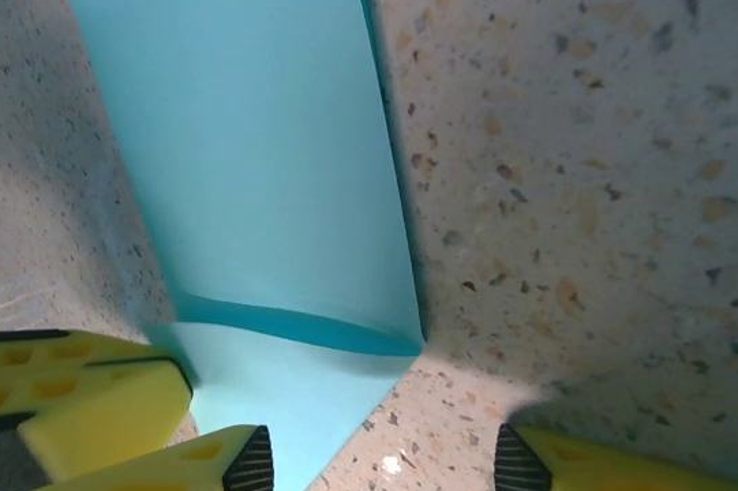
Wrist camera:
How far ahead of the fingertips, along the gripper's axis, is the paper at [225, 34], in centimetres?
4.4 centimetres

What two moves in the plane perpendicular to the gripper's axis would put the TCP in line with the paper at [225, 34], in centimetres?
left 3.1 centimetres, up 6.4 centimetres

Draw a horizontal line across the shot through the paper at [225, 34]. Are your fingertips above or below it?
below

